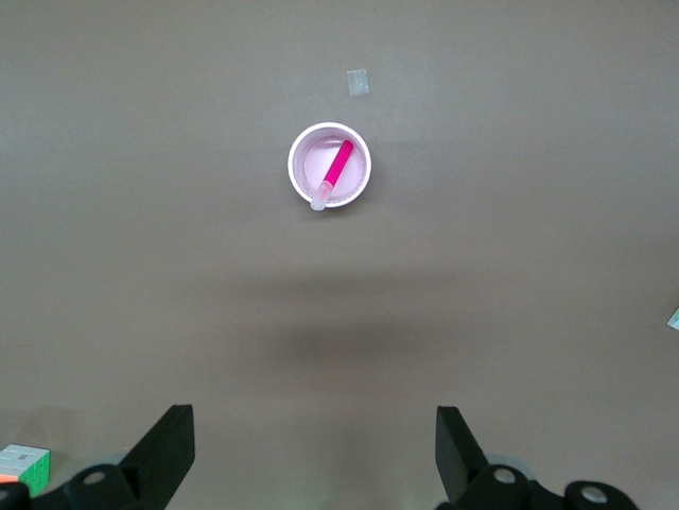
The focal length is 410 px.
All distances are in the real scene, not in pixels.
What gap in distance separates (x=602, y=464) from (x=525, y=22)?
0.627 metres

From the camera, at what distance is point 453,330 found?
0.572 metres

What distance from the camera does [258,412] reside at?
1.985 ft

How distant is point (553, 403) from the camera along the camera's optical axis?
0.592 meters

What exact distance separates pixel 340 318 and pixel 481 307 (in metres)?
0.195

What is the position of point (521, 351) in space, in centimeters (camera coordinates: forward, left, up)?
(57.7, -25.2, -12.9)

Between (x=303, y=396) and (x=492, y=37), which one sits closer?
(x=492, y=37)

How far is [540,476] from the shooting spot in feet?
2.025

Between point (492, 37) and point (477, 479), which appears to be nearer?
point (477, 479)

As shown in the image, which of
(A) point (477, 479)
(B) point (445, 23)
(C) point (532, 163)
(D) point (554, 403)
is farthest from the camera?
(D) point (554, 403)

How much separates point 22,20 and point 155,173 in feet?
0.764

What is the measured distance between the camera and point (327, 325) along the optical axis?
0.575 metres

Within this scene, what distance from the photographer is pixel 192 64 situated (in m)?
0.507

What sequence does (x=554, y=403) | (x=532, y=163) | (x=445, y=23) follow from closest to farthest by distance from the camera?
(x=445, y=23) → (x=532, y=163) → (x=554, y=403)

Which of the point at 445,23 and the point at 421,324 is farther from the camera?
the point at 421,324

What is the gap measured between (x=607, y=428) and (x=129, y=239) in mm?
733

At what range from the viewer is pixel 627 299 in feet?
1.832

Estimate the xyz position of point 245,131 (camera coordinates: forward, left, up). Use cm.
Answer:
(52.2, 12.4, 16.3)

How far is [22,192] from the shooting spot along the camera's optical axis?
0.544 metres

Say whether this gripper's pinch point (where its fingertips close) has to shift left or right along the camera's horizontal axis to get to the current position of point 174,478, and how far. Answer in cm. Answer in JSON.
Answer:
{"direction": "left", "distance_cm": 4.5}

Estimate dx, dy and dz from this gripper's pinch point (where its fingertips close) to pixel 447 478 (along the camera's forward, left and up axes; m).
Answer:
(-0.031, -0.044, -0.009)

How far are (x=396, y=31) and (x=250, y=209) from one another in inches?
11.22

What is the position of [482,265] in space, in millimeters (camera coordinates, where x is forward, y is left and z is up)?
(552, -187, -7)

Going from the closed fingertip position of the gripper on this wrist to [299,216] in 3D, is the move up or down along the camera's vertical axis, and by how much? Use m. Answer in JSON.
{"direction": "up", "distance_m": 0.119}

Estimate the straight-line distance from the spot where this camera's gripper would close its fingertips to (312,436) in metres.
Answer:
0.491

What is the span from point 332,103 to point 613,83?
347mm

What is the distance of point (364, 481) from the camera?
626 millimetres
